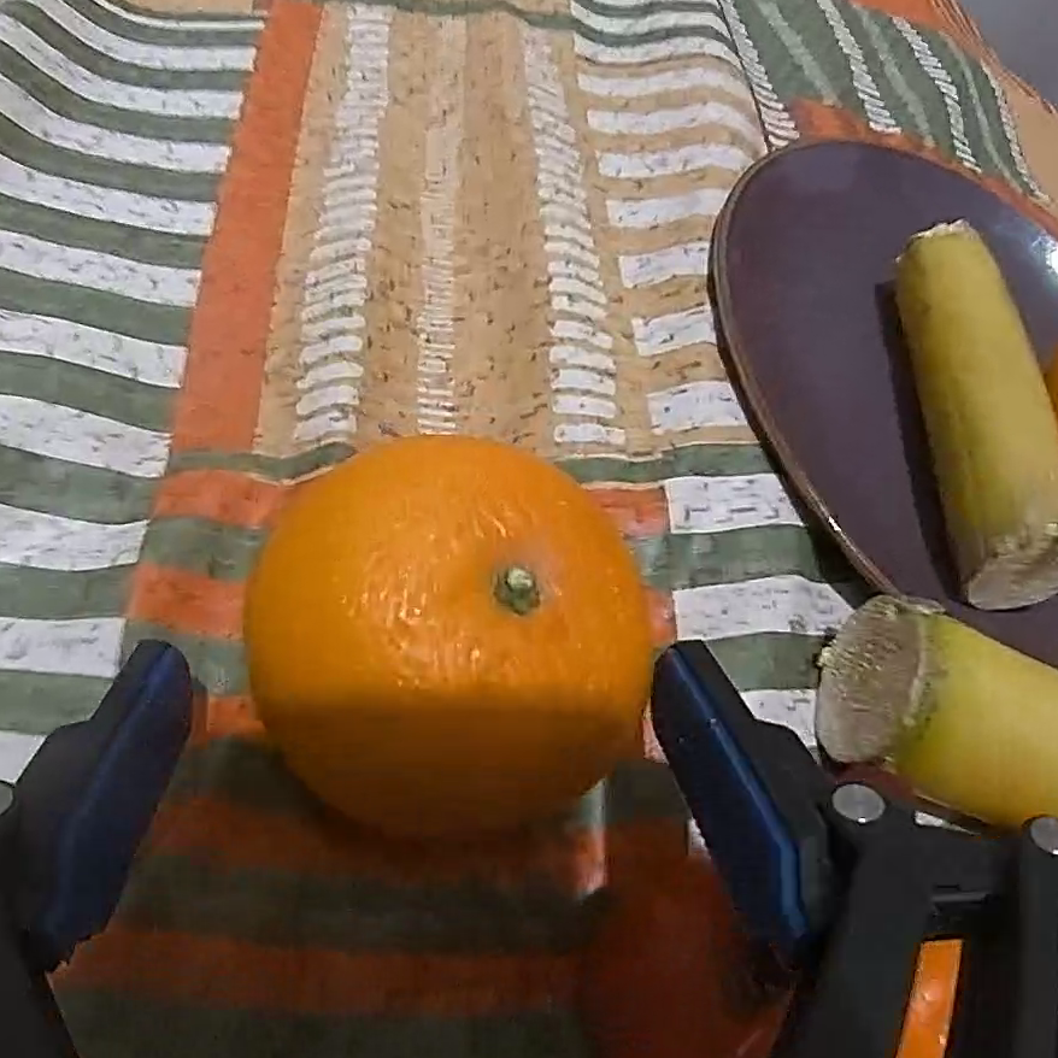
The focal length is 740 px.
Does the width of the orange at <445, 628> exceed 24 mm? Yes.
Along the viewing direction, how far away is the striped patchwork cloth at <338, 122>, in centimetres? 21.4 cm.
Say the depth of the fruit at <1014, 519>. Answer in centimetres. 12.7 cm.
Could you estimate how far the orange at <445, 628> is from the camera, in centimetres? 9.4 cm.
